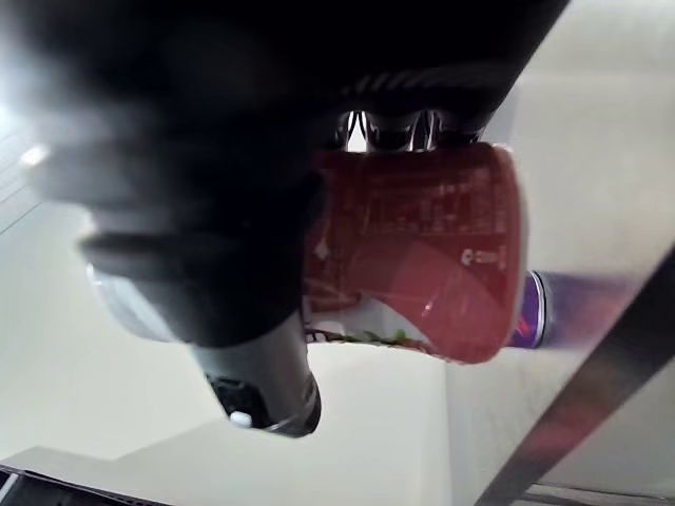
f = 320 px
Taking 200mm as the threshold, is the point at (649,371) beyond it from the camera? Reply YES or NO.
NO
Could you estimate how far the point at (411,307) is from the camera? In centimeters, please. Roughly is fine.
The point at (411,307) is at a depth of 8cm.
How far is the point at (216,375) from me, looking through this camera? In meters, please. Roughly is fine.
The point at (216,375) appears at a camera distance of 0.08m.
